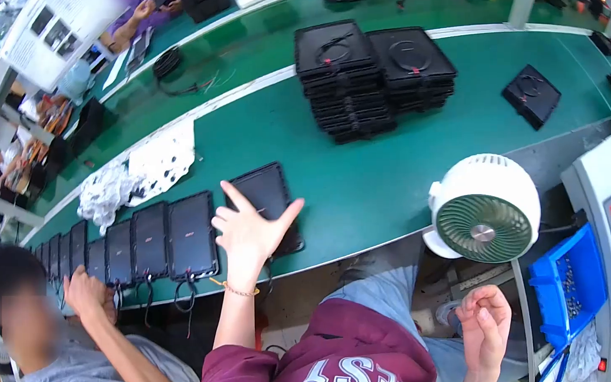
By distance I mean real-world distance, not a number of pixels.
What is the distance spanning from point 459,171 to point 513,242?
112 mm

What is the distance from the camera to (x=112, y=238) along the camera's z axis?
0.53 meters

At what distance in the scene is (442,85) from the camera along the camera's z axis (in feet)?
1.11

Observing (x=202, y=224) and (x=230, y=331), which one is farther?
(x=202, y=224)

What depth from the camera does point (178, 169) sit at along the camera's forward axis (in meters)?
0.53

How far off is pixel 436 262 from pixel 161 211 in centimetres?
107.9

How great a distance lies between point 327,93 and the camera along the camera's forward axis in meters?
0.38

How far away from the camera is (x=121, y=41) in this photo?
0.97 m

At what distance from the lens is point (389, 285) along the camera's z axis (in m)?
0.51

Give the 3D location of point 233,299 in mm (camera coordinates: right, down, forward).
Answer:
(-97, 145, 313)

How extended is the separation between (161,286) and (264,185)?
30.1 centimetres

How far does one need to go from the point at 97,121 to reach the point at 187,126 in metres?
0.64

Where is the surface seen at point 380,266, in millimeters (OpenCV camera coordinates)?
(171, 173, 554)

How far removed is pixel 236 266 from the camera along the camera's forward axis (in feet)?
1.08

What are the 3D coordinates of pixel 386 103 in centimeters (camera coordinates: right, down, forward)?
(12.6, -13.7, 37.2)

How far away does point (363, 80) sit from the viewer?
353 millimetres

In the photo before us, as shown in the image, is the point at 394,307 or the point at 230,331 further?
the point at 394,307

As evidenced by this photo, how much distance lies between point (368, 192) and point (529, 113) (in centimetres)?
41.8

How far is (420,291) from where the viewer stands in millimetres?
1034

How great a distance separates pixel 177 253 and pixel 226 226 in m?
0.16
